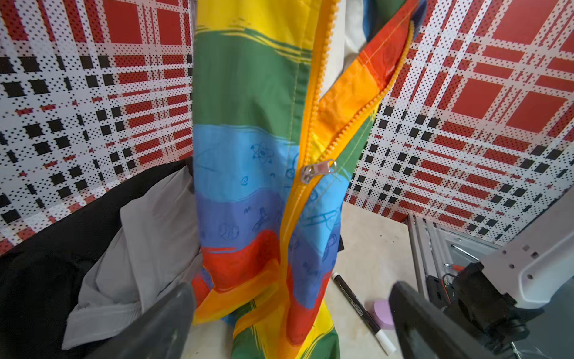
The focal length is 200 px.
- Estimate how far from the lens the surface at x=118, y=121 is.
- 49.8 cm
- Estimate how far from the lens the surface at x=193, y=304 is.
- 9.3 cm
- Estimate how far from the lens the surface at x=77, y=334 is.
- 25.8 cm
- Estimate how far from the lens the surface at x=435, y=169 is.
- 54.7 cm
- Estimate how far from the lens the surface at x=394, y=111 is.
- 51.7 cm
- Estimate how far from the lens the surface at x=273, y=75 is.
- 13.5 cm
